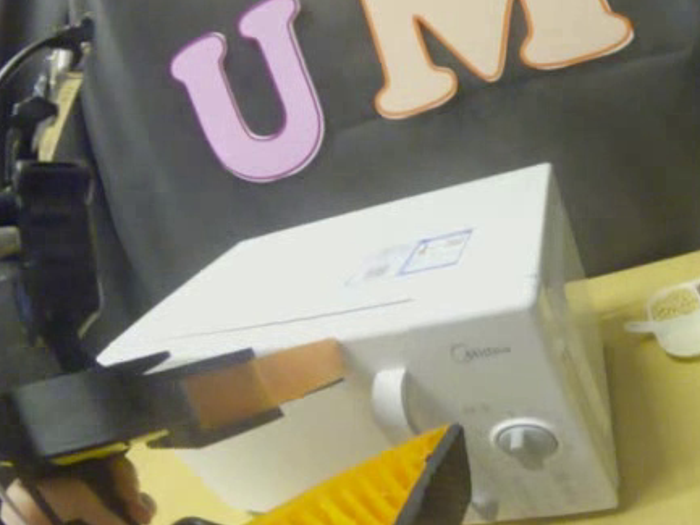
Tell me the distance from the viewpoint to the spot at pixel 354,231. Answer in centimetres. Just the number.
50.0

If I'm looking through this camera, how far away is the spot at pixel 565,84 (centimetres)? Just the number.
56.9

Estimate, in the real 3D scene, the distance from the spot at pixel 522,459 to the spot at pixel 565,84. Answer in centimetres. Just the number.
50.9

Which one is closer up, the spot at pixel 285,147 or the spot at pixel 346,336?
spot at pixel 346,336

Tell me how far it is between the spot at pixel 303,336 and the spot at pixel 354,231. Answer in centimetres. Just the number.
19.5

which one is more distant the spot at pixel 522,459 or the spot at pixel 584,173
spot at pixel 584,173

